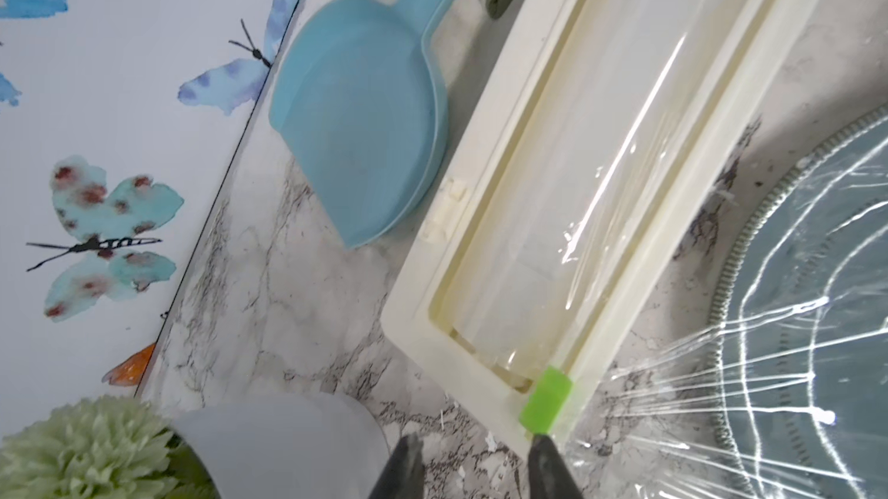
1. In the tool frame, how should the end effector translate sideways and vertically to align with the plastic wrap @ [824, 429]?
Right: 15.3 centimeters, then down: 6.1 centimeters
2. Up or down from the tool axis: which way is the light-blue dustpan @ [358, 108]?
Up
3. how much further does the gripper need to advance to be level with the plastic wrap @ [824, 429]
5.2 centimeters
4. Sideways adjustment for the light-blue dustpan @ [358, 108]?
Left: 7.6 centimeters
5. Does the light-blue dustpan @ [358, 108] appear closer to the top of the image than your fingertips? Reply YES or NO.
YES
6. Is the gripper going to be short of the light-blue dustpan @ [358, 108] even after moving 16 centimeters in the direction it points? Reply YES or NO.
YES
